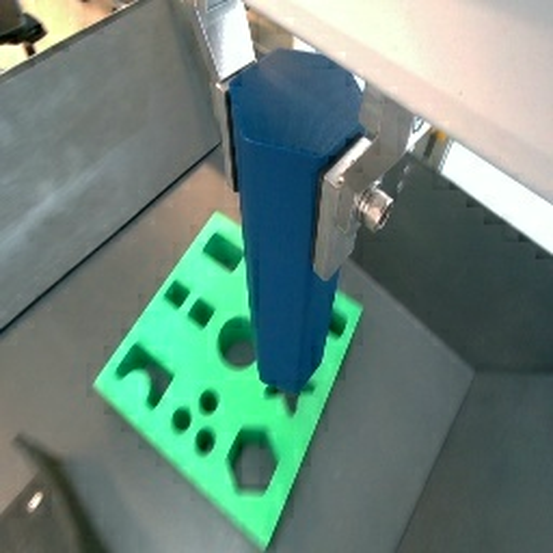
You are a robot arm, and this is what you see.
**Question:** what is distance of pixel [467, 450] to the camera
[millimeters] Format: JSON
**Answer:** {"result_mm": 374}

**Question:** What distance is pixel [437, 212] from the camera at in millimeters? Format: JSON
**Answer:** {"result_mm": 397}

**Question:** If you measured straight from pixel [150, 260] to pixel [225, 46] with a ruler, what would you get in millimeters? Format: JSON
**Answer:** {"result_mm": 410}

**Question:** Determine the additional camera distance of pixel [150, 260] over pixel [225, 46]. [millimeters] Format: JSON
**Answer:** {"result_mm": 372}

**Question:** From the camera, how far is pixel [268, 510] in millimeters? Format: JSON
**Answer:** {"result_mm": 324}

**Question:** At what distance from the camera does pixel [320, 465] appear in millimeters? Format: JSON
**Answer:** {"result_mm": 390}

**Question:** please estimate depth for pixel [312, 243]
[millimeters] Format: JSON
**Answer:** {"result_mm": 138}

